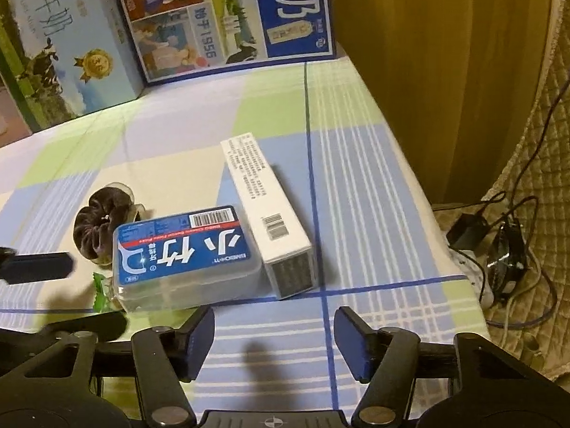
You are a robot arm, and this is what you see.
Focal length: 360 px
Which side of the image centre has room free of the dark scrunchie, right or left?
Right
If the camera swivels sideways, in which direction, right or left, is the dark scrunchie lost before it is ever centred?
Right
